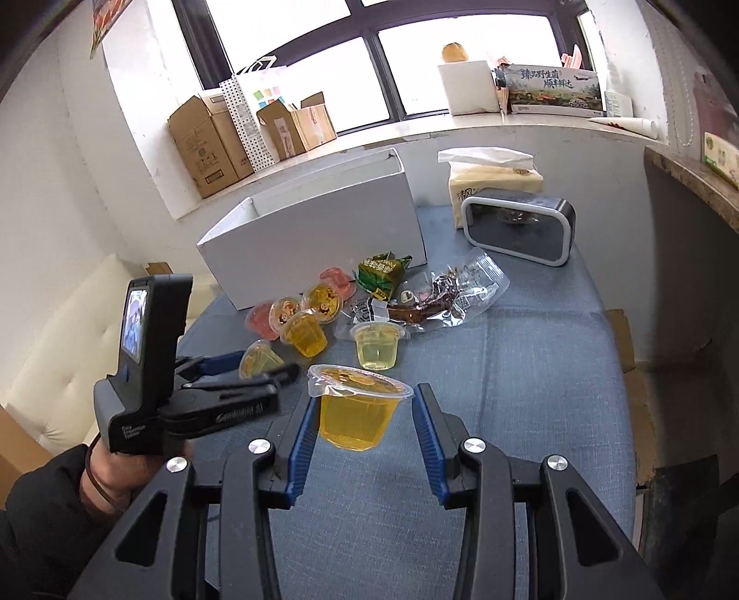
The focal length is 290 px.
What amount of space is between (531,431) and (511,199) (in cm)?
24.1

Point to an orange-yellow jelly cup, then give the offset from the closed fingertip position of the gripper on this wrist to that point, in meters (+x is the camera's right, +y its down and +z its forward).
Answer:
[356,409], offset (-0.004, 0.000, -0.019)

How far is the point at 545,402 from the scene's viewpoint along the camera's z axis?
17.0cm

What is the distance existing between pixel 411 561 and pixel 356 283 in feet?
0.988

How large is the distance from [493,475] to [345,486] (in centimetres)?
14.5

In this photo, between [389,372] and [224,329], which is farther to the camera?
[224,329]

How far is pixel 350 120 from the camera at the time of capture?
95.4 cm

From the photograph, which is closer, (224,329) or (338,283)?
(338,283)

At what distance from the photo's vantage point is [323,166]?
0.562 m

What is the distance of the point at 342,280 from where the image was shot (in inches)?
13.28

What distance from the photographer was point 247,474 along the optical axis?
2.42 inches

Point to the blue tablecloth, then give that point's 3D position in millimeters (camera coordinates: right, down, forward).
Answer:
(531, 369), at (132, 40, 193)

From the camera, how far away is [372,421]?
111 millimetres

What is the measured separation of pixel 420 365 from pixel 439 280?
0.107 meters

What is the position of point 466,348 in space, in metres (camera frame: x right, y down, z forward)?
(0.087, 0.025, 0.231)

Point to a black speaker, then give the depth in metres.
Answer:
(520, 229), 0.272 metres

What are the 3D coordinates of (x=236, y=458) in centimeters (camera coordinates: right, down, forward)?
(-3.6, 3.9, 6.7)

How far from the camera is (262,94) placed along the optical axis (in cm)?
73.9

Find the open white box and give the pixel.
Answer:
(324, 231)

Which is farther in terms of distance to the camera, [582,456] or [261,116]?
[261,116]

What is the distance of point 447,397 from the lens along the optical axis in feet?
0.667

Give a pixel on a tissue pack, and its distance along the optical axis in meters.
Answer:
(492, 176), 0.313 meters
